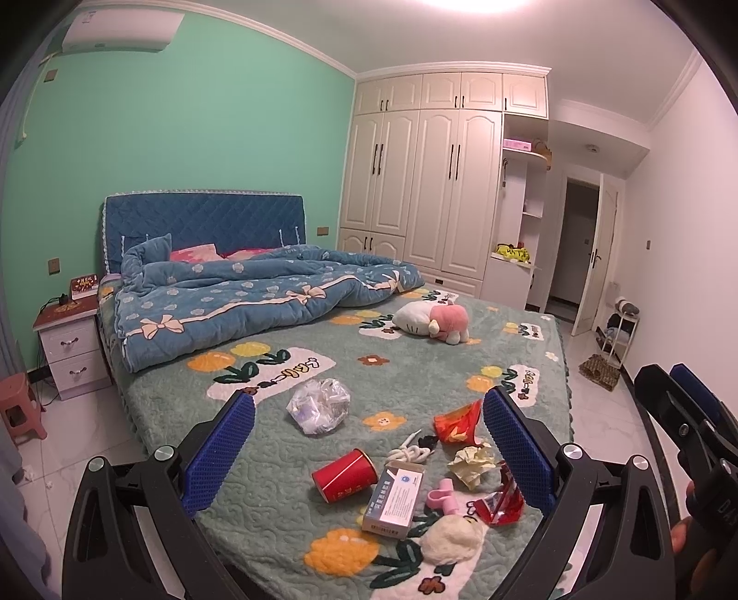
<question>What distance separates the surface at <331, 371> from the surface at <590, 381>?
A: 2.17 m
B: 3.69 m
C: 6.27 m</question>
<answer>A</answer>
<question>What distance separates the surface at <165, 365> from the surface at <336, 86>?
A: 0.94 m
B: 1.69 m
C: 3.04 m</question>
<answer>C</answer>
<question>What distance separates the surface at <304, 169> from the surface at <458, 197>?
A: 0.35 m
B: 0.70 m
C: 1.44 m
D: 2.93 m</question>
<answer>C</answer>
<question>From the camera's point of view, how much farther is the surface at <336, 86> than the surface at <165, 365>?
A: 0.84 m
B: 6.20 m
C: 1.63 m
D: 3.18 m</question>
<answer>C</answer>
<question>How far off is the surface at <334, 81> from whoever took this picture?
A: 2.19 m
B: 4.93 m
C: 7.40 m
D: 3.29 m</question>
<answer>A</answer>
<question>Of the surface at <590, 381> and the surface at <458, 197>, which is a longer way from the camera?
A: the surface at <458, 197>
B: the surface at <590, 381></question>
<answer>A</answer>
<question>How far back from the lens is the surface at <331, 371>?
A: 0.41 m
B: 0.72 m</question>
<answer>B</answer>
